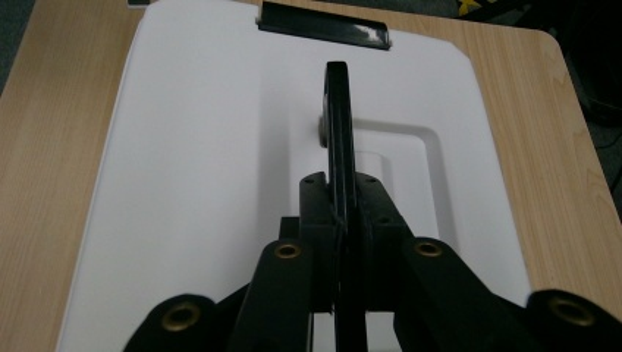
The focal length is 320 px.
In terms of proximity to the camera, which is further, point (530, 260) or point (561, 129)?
point (561, 129)

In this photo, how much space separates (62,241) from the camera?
0.809 feet

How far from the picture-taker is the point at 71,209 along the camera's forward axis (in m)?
0.255

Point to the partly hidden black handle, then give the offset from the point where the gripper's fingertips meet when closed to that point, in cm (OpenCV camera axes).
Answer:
(336, 125), offset (-0.1, -2.2, -1.2)

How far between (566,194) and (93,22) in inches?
20.45

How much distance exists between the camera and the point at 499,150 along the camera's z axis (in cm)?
34.0

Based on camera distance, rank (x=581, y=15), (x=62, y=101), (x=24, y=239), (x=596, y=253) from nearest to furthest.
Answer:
(x=24, y=239), (x=62, y=101), (x=596, y=253), (x=581, y=15)

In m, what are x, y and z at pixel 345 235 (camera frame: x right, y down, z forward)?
(0.009, 0.016, 0.086)

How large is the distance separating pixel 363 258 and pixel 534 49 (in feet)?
1.507

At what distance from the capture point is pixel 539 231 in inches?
12.38

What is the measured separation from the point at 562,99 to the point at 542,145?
81 millimetres

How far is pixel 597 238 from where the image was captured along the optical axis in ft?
1.058

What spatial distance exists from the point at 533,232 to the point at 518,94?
164 millimetres

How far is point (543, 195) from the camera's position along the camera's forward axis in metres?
0.329

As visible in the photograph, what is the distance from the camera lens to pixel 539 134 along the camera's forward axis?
35.6 cm

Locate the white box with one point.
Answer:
(220,182)

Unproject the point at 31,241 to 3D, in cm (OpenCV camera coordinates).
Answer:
(-21.5, 5.1, 24.4)

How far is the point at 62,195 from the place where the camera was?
25.8 centimetres

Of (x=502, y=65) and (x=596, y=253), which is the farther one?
(x=502, y=65)
